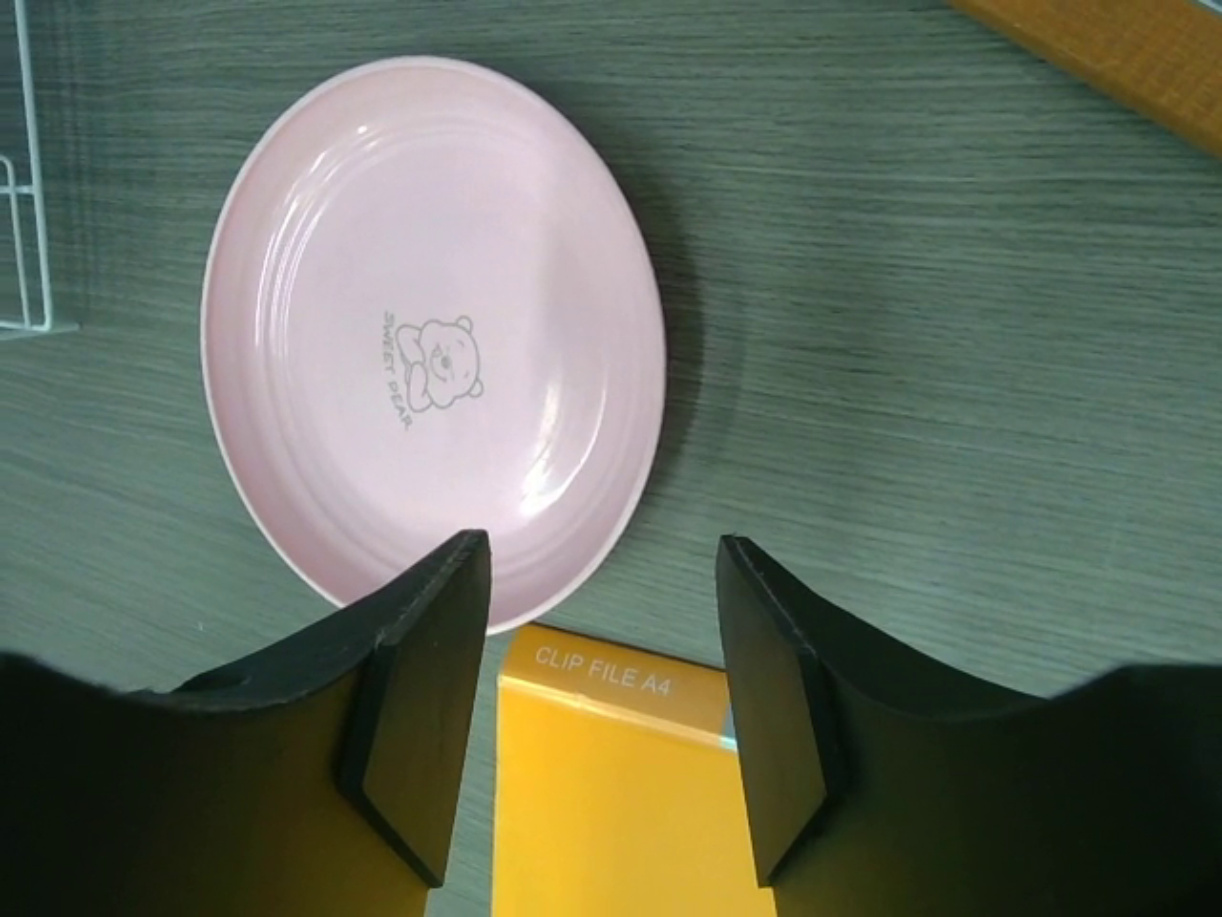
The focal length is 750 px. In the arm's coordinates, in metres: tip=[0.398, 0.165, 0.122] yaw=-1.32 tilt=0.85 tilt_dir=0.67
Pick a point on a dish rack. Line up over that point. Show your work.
Dish rack: at (27, 306)
Spot straight below the gripper: (738, 481)
Offset right in the image ≈ -0.379 m
Offset up in the image ≈ 0.065 m
Image right, in the arm's axes = (cos(yaw), sin(yaw)) = (cos(-1.32), sin(-1.32)) = (0.248, -0.969)
Image up, in the arm's axes = (-sin(yaw), cos(yaw)) = (0.969, 0.248)
Move = offset right × image right + offset up × image up = -0.379 × (0.248, -0.969) + 0.065 × (0.969, 0.248) = (-0.031, 0.383) m
Target = tip + move = (0.398, 0.165) + (-0.031, 0.383) = (0.367, 0.548) m
Distance to move = √((-0.031)² + 0.383²) = 0.384 m
Lined up already (within 0.02 m)? 0.384 ≥ 0.02, so no
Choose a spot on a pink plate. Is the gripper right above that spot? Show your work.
Pink plate: at (434, 344)
Spot straight below the gripper: (738, 481)
Offset right in the image ≈ -0.114 m
Offset up in the image ≈ 0.044 m
Image right, in the arm's axes = (cos(yaw), sin(yaw)) = (cos(-1.32), sin(-1.32)) = (0.248, -0.969)
Image up, in the arm's axes = (-sin(yaw), cos(yaw)) = (0.969, 0.248)
Move = offset right × image right + offset up × image up = -0.114 × (0.248, -0.969) + 0.044 × (0.969, 0.248) = (0.014, 0.121) m
Target = tip + move = (0.398, 0.165) + (0.014, 0.121) = (0.412, 0.286) m
Distance to move = √(0.014² + 0.121²) = 0.122 m
Lined up (within 0.02 m)? 0.122 ≥ 0.02, so no
